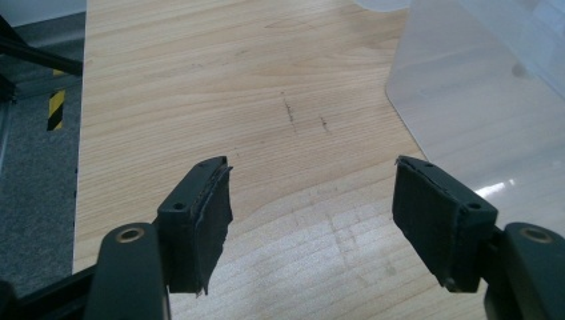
**Question:** How far is pixel (493, 160) from me, looking through this camera, in millimeters? A rough figure will do.
**Answer:** 140mm

**Question:** What's the camera depth reading for pixel (327, 130), in millimeters? A rough figure will do.
**Answer:** 202mm

**Question:** Is pixel (349, 248) nearer to the point the photo was taken from than pixel (191, 119)? Write 1 for yes and 0 for no.
**Answer:** 1

**Question:** How far away does pixel (488, 54) sit from the point where this was shot, in millimeters? A rough figure will do.
**Answer:** 123mm

**Question:** what is distance of pixel (433, 67) to the camera
In millimeters, please. A rough figure will do.
**Answer:** 159mm

